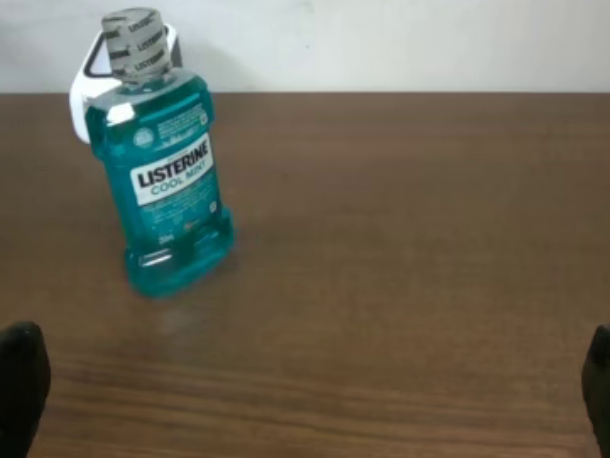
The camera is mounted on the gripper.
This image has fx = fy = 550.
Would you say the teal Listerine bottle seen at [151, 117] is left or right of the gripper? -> Left
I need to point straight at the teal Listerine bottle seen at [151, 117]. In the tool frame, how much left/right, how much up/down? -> Left: 0.092 meters; down: 0.042 meters
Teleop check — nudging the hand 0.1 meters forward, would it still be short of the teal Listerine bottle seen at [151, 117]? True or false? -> True
